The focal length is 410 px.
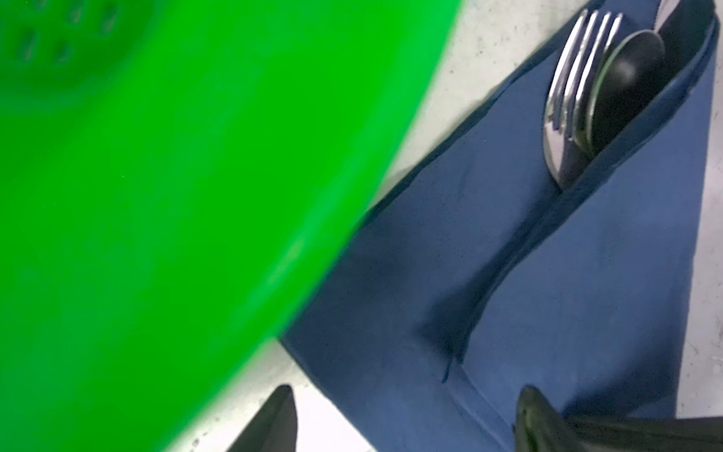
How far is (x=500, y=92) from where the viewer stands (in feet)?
0.441

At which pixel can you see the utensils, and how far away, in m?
(590,83), 0.137 m

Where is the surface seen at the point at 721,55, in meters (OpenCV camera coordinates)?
(0.160, -0.070, 0.158)

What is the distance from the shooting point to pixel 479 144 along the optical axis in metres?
0.133

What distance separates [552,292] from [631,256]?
3.6 cm

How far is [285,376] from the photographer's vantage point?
0.434ft

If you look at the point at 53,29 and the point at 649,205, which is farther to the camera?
the point at 649,205

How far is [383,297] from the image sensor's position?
0.438 feet

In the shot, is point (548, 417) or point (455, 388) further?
point (455, 388)

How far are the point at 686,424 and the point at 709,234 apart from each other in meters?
0.086

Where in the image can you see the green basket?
[89, 135]

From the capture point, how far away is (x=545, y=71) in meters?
0.136

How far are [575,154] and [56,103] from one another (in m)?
0.156

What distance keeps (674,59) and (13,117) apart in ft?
0.683

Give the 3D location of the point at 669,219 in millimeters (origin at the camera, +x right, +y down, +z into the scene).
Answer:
(119, -2, 146)

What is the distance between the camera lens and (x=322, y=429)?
138 millimetres

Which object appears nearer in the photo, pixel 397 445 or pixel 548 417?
pixel 548 417

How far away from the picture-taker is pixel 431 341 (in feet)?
0.458

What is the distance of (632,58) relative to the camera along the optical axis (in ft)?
0.445
